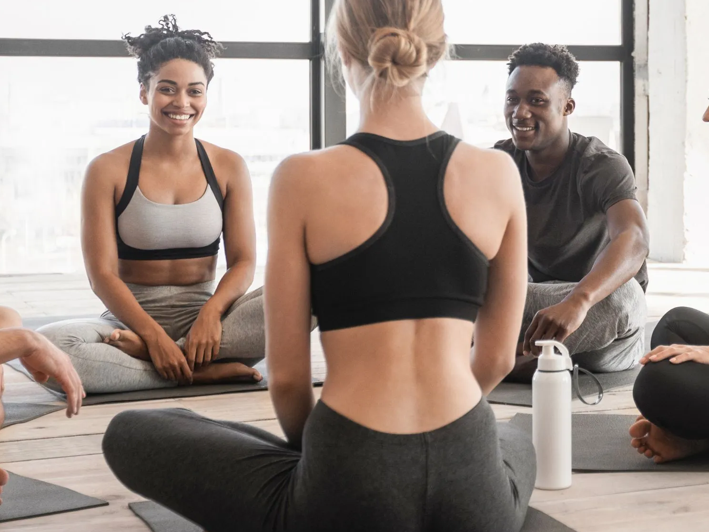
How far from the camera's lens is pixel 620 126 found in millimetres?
6627

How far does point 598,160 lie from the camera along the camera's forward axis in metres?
2.92

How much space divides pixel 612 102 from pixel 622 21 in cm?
49

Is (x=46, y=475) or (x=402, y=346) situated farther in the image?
(x=46, y=475)

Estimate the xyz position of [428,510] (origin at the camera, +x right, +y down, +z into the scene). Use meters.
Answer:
(0.10, 0.32, 1.42)

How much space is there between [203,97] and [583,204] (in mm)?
1070

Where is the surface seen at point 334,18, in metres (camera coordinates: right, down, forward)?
(-0.03, -0.33, 1.45)

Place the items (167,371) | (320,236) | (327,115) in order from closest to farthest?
1. (320,236)
2. (167,371)
3. (327,115)

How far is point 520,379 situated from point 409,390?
1588mm

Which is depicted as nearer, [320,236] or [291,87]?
[320,236]

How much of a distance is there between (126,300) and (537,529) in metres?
1.46

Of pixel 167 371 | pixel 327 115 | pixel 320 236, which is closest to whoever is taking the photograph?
pixel 320 236

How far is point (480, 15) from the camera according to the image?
6.52 meters

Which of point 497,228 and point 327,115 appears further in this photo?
point 327,115

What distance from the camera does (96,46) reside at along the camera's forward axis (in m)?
5.82

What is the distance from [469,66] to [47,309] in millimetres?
3200

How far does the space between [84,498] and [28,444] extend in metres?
0.49

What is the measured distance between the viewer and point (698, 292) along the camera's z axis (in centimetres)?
481

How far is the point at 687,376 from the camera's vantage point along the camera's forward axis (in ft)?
6.57

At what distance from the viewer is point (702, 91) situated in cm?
605

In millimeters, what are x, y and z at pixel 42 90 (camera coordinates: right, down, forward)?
(-1690, -949, 5799)

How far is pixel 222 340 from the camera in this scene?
9.52 ft

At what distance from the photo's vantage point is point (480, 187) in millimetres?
1436
